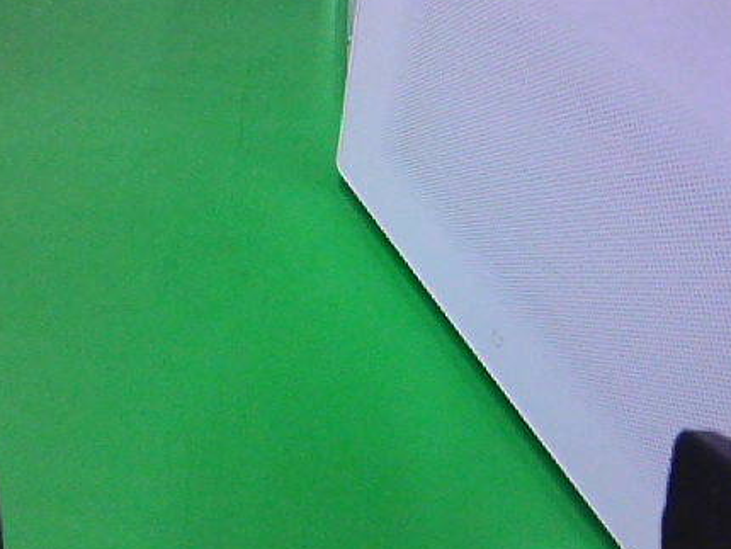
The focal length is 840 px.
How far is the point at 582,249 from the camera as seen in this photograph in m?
0.343

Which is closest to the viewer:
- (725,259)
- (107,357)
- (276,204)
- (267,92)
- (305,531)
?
(725,259)

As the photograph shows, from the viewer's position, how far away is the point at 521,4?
13.23 inches

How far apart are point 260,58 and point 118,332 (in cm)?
26.5

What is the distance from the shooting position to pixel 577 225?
341 millimetres

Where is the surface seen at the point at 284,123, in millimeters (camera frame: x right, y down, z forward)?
(-55, -103, 568)

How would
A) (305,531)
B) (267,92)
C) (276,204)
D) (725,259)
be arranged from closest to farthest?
(725,259) < (305,531) < (276,204) < (267,92)

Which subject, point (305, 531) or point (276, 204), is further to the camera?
point (276, 204)

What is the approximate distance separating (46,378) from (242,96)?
254 mm

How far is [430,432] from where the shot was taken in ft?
1.364

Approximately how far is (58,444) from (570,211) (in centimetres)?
25.6

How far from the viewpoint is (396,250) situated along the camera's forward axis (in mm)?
495

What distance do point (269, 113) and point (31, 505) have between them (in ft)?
1.007

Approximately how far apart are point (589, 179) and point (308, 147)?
263 millimetres

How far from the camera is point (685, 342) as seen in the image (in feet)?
1.009

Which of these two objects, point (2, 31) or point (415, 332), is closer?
point (415, 332)

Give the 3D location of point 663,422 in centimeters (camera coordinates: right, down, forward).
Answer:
(11.5, 5.7, 33.0)

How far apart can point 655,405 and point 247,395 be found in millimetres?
194

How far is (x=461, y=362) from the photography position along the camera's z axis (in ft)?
1.464

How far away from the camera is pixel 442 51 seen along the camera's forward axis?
1.310 feet

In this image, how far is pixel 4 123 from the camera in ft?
1.792

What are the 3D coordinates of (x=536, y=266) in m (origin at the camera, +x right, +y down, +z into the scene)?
(0.075, -0.004, 0.373)

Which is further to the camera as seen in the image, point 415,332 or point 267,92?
point 267,92
